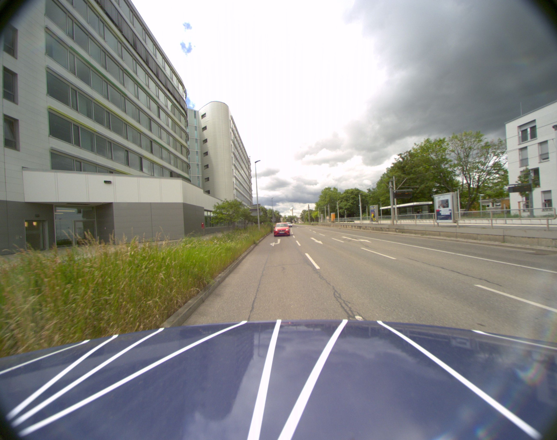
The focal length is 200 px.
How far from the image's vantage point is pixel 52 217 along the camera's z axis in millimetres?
15418

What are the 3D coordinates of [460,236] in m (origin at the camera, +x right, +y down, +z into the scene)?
(10.45, 0.83, 11.31)

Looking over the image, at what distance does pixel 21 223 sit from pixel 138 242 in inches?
266

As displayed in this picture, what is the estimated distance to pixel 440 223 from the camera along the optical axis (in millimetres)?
12758

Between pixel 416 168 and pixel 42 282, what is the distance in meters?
46.6

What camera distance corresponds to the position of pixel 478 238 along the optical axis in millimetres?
10256

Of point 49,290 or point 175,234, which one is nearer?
point 49,290

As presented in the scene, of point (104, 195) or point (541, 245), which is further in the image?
point (104, 195)

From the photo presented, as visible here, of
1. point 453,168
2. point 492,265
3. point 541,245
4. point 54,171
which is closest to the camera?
point 492,265

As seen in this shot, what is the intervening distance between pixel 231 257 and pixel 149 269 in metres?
3.86

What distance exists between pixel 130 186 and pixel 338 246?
17.9 meters

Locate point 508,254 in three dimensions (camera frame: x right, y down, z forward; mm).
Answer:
(9819, 1383, 8403)

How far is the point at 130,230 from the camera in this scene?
1677 cm

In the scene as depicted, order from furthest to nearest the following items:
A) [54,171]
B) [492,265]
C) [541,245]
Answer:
[54,171] > [541,245] > [492,265]

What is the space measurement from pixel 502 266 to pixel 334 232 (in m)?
21.7

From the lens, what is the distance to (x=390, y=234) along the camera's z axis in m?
18.3

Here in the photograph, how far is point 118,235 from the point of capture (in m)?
16.4

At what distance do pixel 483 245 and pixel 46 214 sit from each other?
2879 centimetres

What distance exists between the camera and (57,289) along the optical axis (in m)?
2.39

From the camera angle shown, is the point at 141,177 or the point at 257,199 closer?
the point at 141,177

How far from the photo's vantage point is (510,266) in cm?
661

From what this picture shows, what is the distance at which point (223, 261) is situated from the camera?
6.12m

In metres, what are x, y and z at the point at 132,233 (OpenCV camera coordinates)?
(-12.68, 0.95, 16.84)
